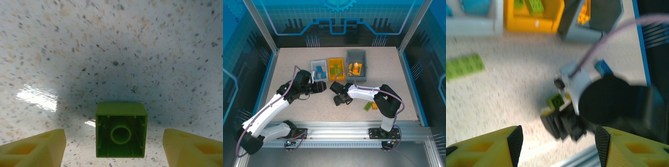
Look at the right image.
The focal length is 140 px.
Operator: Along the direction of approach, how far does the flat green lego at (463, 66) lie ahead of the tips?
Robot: 6.1 inches
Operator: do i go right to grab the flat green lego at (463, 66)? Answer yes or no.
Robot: No
